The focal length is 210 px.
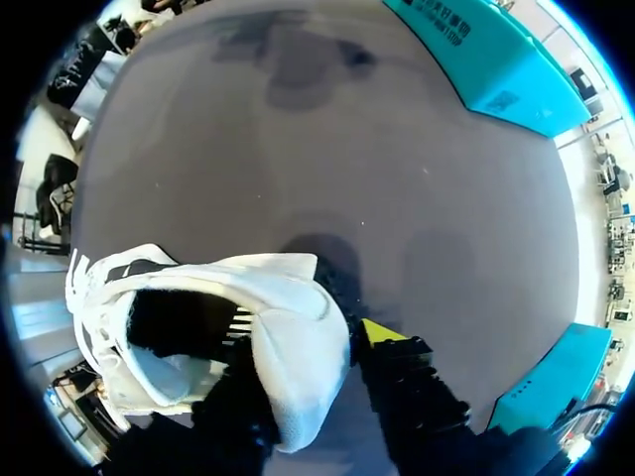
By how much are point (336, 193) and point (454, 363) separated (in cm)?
20.7

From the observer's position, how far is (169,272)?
7.6 cm

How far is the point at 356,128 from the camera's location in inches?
6.58

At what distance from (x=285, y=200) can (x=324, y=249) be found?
5.0 centimetres

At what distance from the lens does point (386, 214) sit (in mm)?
165

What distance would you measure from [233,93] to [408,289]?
0.26 m

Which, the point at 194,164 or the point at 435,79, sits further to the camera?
the point at 435,79

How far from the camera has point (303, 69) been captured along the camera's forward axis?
6.59 inches

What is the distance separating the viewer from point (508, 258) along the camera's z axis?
0.17 meters

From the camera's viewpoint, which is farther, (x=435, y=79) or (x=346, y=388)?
(x=435, y=79)

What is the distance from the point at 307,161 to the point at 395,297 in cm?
13.4

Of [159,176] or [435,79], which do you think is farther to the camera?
[435,79]

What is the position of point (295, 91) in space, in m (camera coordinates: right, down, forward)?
(-0.036, -0.151, 0.165)

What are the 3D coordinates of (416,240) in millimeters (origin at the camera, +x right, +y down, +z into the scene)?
(71, -3, 166)

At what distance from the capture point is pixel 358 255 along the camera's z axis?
0.532 feet

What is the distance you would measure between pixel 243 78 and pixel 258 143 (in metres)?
0.10

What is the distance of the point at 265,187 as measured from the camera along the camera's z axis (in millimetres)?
159

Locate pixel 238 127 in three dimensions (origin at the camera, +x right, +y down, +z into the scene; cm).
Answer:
(-8.7, -10.9, 16.0)

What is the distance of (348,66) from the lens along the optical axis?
17.1cm

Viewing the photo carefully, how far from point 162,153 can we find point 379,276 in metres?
0.25

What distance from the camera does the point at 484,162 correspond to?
0.18 m
